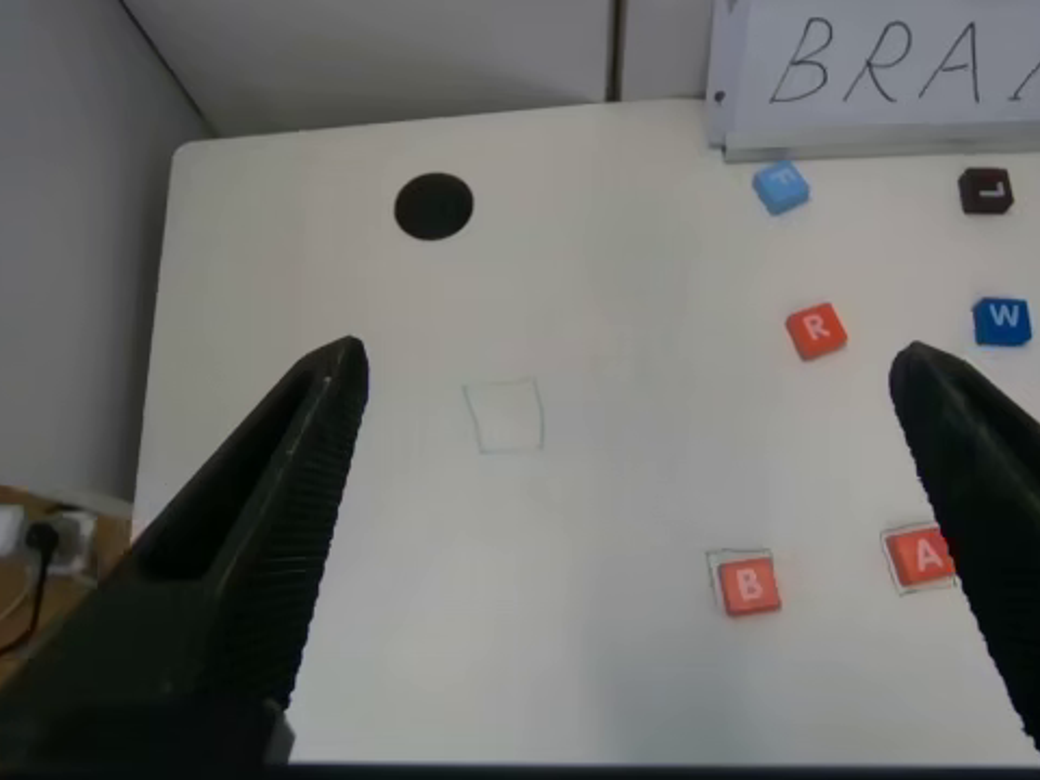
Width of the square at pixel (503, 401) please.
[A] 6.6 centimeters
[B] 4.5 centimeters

B

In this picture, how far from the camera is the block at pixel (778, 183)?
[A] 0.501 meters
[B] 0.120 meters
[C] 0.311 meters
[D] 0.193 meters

A

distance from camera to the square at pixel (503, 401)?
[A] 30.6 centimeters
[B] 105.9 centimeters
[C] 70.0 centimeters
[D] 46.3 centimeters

D

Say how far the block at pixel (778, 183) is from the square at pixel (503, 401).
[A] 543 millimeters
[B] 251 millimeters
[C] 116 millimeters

B

